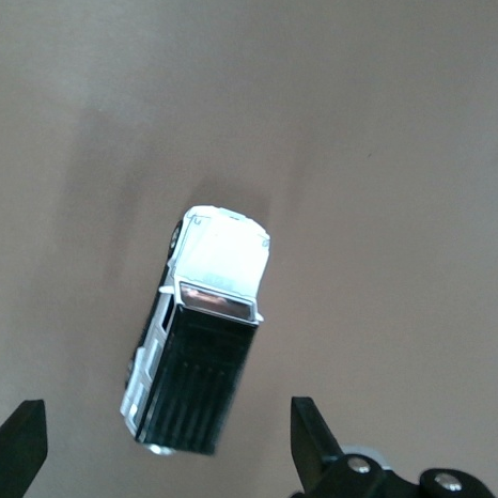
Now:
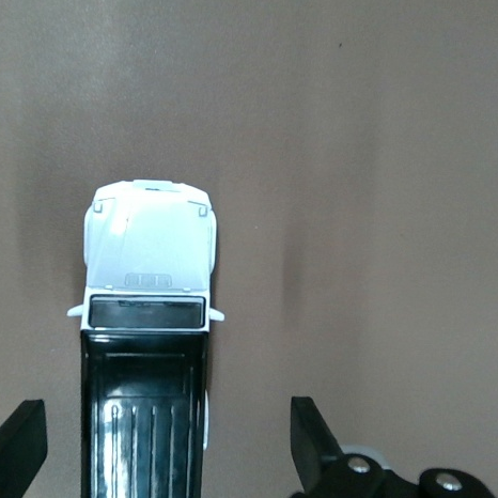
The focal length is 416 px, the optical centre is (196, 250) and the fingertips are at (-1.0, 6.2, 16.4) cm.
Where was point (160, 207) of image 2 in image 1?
[238, 233]
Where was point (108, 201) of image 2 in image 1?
[205, 218]
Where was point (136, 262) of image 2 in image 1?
[214, 266]
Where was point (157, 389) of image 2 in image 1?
[216, 356]
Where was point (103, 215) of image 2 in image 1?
[200, 227]
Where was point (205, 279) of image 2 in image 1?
[255, 290]
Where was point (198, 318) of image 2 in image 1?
[249, 315]
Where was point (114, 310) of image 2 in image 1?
[195, 295]
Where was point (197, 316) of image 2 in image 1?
[248, 314]
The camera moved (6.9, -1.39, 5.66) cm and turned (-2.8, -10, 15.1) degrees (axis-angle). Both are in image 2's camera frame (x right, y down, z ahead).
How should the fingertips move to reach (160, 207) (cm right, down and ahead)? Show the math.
Same point in image 1: (238, 233)
Lens distortion: small
Corrected for the turn = (238, 233) rotated by (2.8, 10, -15.1) degrees = (304, 191)
Shift in x = 304 − 160 = 144 px
Pixels from centre = 304 − 196 = 108 px
Depth = (focal length × move right − pixels from centre × move ahead) ÷ shift = (416 × 6.9 − 108 × 5.66) ÷ 144 = (2870.4 − 611.28) ÷ 144 = 2259.12 ÷ 144 = 15.7 cm
Right of the camera = (x − centre x) × depth ÷ focal length = (160 − 196) × 15.7 ÷ 416 = -1.4 cm
Down from the camera = (y − centre y) × depth ÷ focal length = (207 − 250) × 15.7 ÷ 416 = -1.6 cm
From the fingertips = (right, down, depth) − fingertips = (-1.4, -1.6, 15.7) − (-1.0, 6.2, 16.4) = (-0.4, -7.8, -0.7) cm
Would closing now pinch that exact spot? no
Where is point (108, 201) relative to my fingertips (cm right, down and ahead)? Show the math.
Same point in image 1: (205, 218)
Lens distortion: small
Corrected for the turn = (205, 218) rotated by (2.8, 10, -15.1) degrees = (266, 186)
Shift in x = 266 − 108 = 158 px
Pixels from centre = 266 − 196 = 70 px
Depth = (focal length × move right − pixels from centre × move ahead) ÷ shift = (416 × 6.9 − 70 × 5.66) ÷ 158 = (2870.4 − 396.2) ÷ 158 = 2474.2 ÷ 158 = 15.7 cm
Right of the camera = (x − centre x) × depth ÷ focal length = (108 − 196) × 15.7 ÷ 416 = -3.3 cm
Down from the camera = (y − centre y) × depth ÷ focal length = (201 − 250) × 15.7 ÷ 416 = -1.8 cm
From the fingertips = (right, down, depth) − fingertips = (-3.3, -1.8, 15.7) − (-1.0, 6.2, 16.4) = (-2.3, -8.0, -0.7) cm
Would closing now pinch that exact spot? no
